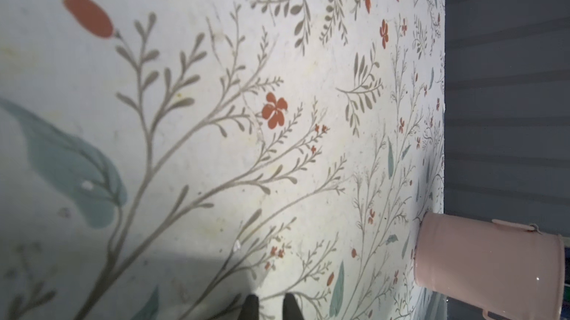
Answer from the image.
Input: What's the along-axis gap between the gripper tips and the pink cup? No need to be exact.
Output: Approx. 0.12 metres
Input: How far left/right must the TCP travel to sit in line with the pink cup? No need to be exact.
Output: 0.23 metres right
